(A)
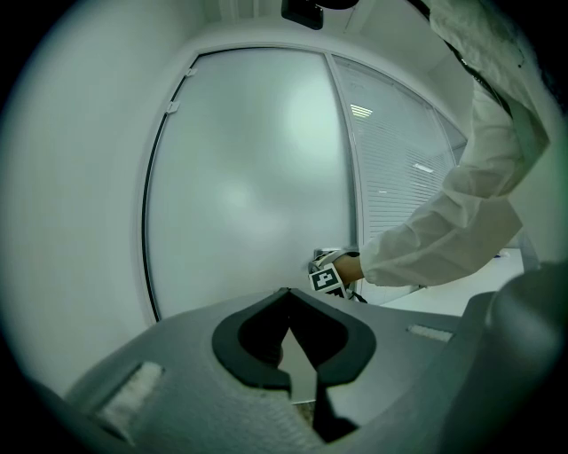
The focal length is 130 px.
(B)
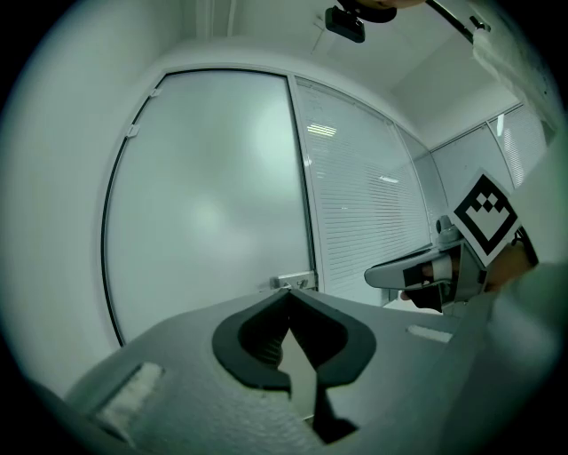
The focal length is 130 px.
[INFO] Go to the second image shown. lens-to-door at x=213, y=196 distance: 451 millimetres
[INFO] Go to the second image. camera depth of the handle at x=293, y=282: 481 millimetres
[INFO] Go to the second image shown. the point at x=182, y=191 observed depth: 418 millimetres
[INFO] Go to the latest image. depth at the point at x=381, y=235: 654 millimetres
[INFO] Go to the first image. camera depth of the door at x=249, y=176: 469 millimetres
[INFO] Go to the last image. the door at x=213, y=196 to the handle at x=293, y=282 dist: 437 millimetres
